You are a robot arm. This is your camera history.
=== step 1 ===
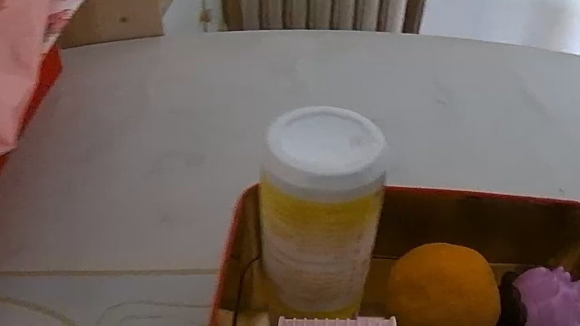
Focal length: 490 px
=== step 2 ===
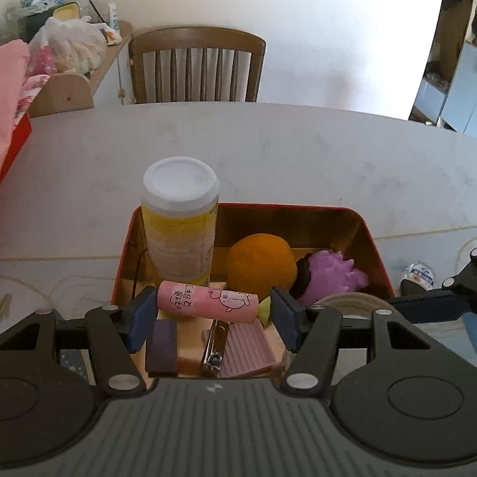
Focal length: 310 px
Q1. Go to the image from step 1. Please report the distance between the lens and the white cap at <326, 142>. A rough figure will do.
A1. around 16 cm

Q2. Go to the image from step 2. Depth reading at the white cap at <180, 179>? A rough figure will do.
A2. around 17 cm

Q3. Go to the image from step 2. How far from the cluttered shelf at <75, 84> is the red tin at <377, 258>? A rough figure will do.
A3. around 50 cm

